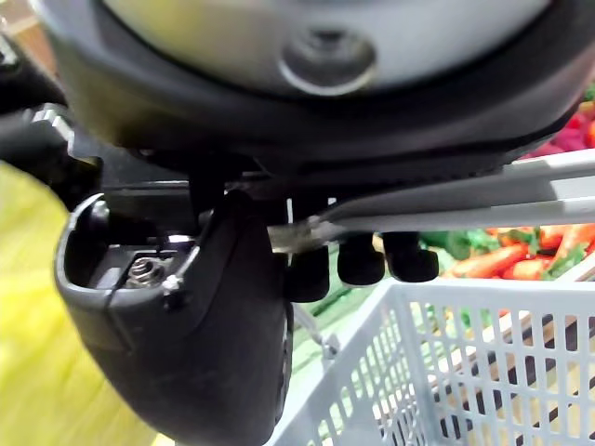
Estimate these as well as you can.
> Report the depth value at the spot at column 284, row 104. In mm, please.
47
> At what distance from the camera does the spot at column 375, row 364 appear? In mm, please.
260
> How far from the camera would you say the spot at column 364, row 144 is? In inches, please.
1.9
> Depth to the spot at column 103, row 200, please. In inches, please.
2.5
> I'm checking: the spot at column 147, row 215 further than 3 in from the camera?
nope
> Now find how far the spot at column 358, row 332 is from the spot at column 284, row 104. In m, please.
0.236
